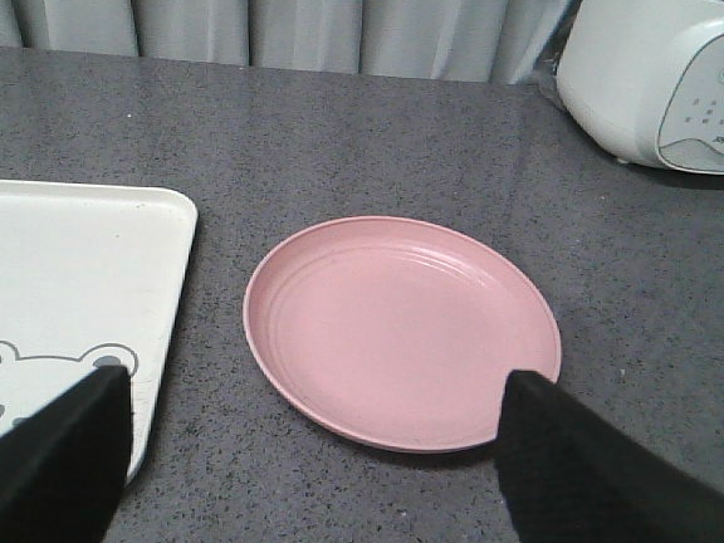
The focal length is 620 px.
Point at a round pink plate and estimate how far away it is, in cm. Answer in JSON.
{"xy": [390, 324], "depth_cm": 41.1}
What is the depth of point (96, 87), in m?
0.66
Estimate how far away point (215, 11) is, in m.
0.69
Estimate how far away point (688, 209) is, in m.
0.56
